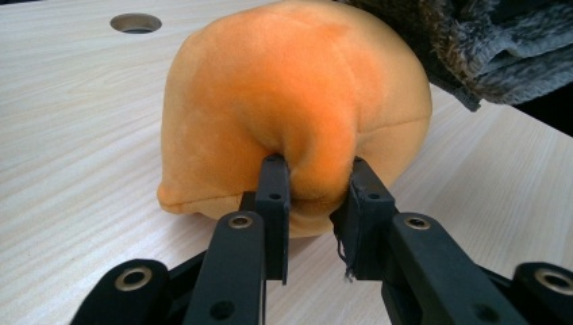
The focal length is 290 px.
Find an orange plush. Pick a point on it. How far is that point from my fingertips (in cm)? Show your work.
Where the fingertips would meet: at (311, 182), depth ≈ 11.4 cm
Orange plush: at (297, 102), depth ≈ 8.4 cm
Ahead = object depth - fingertip depth = 8.4 - 11.4 = -3.0 cm
Right of the fingertips ≈ -0.6 cm
Down from the fingertips ≈ -2.5 cm
Distance = √(ahead² + right² + down²) = √((-3.0)² + (-0.6)² + (-2.5)²) = 4.0 cm
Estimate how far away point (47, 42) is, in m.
0.258
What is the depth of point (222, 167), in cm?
10.6
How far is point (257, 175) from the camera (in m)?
0.104
